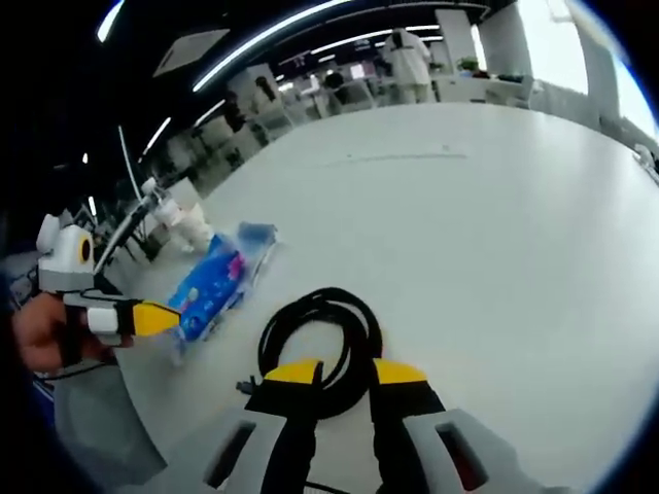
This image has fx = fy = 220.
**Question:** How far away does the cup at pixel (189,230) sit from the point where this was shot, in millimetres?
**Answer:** 304

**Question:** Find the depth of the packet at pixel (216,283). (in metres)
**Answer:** 0.237

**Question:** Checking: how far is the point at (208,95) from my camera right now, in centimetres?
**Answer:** 272.6

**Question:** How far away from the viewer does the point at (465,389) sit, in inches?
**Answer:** 4.2

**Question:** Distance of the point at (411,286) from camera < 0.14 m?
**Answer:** no

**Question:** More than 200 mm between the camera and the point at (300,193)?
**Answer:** yes

